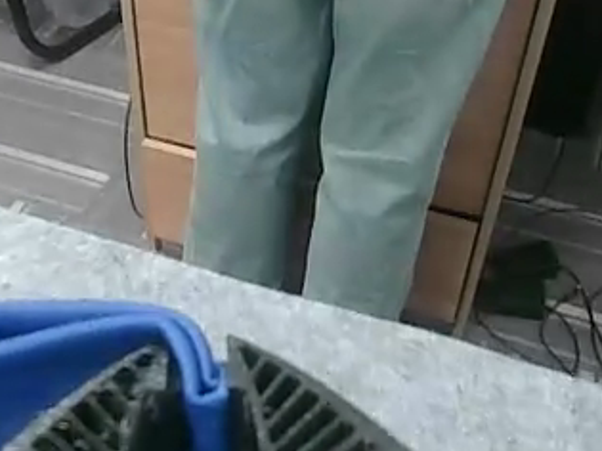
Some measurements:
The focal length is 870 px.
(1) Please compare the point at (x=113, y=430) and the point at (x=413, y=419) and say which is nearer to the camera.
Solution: The point at (x=113, y=430).
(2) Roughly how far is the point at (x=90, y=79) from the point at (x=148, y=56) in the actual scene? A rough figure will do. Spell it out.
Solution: Fifty-three centimetres.
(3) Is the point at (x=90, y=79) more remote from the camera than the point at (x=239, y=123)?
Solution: Yes.
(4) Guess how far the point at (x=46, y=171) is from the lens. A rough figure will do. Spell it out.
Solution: One hundred forty-two centimetres.
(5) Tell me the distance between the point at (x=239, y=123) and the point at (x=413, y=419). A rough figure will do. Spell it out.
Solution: Sixty-one centimetres.
